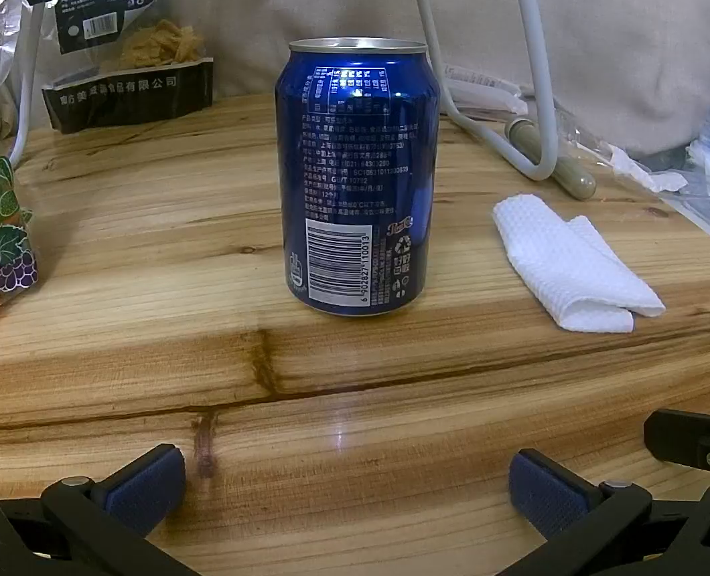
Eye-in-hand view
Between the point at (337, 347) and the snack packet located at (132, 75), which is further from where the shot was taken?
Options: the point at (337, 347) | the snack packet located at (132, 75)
the snack packet located at (132, 75)
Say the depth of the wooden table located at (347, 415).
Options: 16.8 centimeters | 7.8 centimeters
16.8 centimeters
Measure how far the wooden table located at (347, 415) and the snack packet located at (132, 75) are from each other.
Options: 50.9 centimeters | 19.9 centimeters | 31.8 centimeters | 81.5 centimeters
50.9 centimeters
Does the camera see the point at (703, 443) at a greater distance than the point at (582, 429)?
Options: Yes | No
No
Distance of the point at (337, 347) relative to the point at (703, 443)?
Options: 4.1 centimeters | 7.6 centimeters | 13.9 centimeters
13.9 centimeters
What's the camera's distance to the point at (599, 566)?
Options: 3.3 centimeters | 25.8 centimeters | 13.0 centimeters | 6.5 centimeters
6.5 centimeters
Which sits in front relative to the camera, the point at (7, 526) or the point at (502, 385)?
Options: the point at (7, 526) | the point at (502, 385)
the point at (7, 526)
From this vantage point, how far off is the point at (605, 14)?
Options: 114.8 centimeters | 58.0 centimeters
58.0 centimeters
